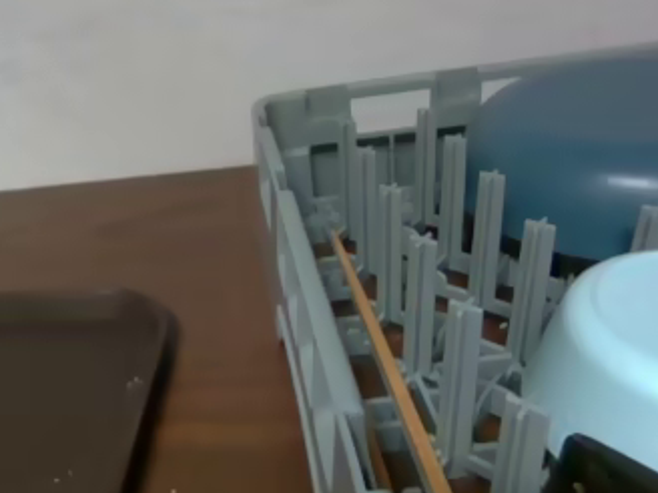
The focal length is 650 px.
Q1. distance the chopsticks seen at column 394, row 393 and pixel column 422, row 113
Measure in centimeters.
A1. 24.3 cm

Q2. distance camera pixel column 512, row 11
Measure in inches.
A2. 22.5 in

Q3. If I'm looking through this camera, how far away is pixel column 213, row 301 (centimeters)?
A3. 42.5 cm

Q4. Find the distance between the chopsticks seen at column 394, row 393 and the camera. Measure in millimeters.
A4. 313 mm

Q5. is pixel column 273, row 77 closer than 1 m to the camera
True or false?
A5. True

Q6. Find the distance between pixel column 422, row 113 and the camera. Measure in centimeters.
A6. 48.8 cm

